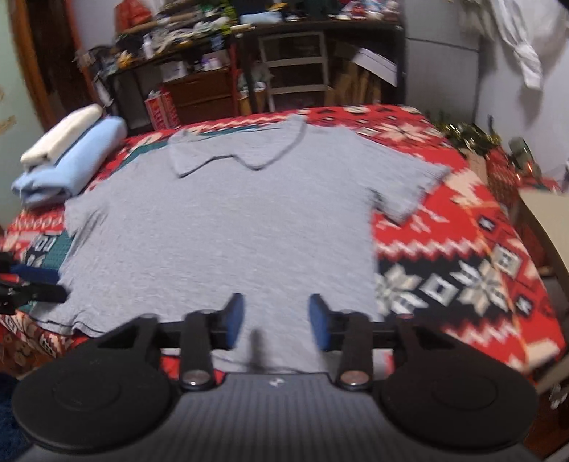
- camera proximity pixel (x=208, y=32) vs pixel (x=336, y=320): pixel (x=336, y=320)
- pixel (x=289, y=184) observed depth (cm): 33.2
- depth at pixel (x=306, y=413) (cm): 4.6
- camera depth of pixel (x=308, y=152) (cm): 38.8
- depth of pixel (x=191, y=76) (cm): 156.6
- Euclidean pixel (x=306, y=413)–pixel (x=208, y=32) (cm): 195.6
